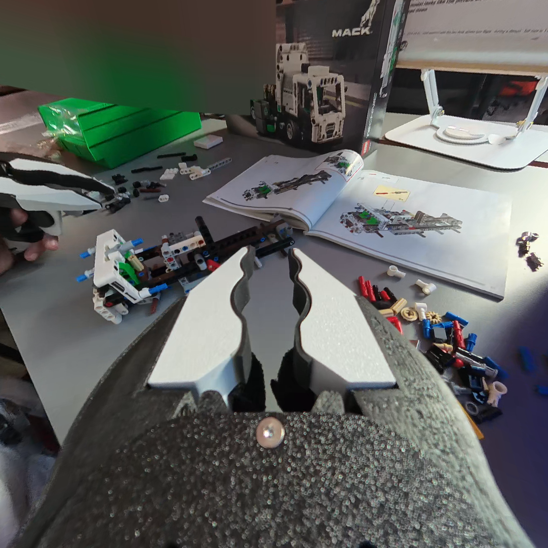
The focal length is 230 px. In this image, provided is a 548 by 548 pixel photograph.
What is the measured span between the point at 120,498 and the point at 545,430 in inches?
8.85

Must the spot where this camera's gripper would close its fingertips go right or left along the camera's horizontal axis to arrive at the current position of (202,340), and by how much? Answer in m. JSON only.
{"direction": "left", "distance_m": 0.023}

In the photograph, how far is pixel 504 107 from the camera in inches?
82.82

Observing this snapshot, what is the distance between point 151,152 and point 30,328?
460 mm

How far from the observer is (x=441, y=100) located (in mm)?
1030

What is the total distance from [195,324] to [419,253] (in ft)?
0.808

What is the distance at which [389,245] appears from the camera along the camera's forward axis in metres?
0.255

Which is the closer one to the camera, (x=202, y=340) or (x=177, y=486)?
(x=177, y=486)

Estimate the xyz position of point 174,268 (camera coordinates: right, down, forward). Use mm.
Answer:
(-97, -5, 224)

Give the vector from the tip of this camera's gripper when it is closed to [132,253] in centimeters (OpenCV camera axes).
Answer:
(-14.8, -0.7, 8.9)

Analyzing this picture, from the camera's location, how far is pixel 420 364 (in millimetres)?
68

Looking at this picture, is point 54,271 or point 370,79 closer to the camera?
point 54,271

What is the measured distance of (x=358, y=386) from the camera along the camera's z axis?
0.063m

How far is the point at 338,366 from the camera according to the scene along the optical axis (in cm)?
6.7

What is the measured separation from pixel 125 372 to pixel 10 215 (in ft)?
0.968

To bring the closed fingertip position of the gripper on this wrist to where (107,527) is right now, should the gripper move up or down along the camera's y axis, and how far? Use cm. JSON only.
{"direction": "down", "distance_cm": 5.7}

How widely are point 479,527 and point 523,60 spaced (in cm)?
43.6

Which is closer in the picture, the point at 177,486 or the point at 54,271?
the point at 177,486

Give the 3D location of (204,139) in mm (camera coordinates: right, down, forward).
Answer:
(-159, -309, 530)

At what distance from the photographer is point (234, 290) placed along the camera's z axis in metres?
0.097

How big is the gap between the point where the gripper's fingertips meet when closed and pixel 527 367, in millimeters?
197

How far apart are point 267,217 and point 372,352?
262mm

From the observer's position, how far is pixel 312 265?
114 mm

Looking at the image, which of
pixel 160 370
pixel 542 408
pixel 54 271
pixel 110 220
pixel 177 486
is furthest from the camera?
pixel 110 220

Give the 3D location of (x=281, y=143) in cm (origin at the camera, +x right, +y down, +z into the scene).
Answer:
(1.6, -27.3, 48.2)

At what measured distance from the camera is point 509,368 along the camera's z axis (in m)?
0.165

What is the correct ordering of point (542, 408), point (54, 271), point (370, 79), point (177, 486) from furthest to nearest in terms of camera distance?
1. point (370, 79)
2. point (54, 271)
3. point (542, 408)
4. point (177, 486)
